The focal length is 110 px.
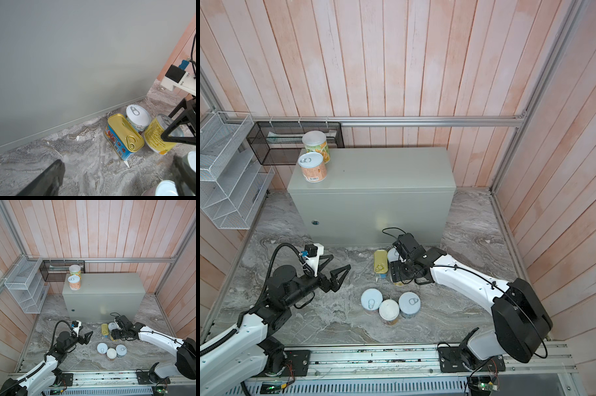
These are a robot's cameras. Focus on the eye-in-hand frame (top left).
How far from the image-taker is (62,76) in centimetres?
19.9

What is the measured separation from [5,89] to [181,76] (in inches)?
11.26

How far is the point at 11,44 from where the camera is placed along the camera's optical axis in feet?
0.467

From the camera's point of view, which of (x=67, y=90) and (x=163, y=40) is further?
(x=163, y=40)

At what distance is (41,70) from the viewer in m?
0.176

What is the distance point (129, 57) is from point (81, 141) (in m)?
0.221

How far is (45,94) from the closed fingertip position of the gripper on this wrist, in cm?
16.2

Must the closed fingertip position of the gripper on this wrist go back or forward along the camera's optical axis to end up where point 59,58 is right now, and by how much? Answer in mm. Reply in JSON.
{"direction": "forward", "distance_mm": 86}

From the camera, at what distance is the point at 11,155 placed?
235mm

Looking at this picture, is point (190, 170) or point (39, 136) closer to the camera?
point (190, 170)

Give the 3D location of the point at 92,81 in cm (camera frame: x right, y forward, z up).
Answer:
(-1.1, 24.1, 3.1)

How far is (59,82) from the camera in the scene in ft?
0.666

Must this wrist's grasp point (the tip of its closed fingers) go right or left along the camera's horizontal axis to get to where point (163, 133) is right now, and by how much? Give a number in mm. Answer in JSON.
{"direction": "right", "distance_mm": 127}

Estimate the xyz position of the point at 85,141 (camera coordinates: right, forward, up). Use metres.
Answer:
(-0.029, 0.277, -0.101)

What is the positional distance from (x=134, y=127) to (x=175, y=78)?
146 millimetres

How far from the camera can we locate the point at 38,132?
25.4 cm

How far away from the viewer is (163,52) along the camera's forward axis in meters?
0.319

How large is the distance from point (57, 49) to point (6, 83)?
7.6cm

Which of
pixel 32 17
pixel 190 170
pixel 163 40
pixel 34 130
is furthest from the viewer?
pixel 163 40

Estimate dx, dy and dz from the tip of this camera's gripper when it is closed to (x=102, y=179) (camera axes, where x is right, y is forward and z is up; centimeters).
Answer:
(-0.4, 13.2, -10.4)

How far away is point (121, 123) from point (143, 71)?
170 millimetres

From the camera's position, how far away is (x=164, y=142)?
0.732ft

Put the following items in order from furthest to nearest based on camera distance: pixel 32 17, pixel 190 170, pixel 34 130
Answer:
pixel 34 130, pixel 32 17, pixel 190 170

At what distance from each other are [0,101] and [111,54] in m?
0.185

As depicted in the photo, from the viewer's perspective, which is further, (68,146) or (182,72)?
(68,146)

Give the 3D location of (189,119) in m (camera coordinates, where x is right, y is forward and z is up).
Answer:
(0.161, 0.169, -0.036)

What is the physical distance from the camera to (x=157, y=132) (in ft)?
0.757
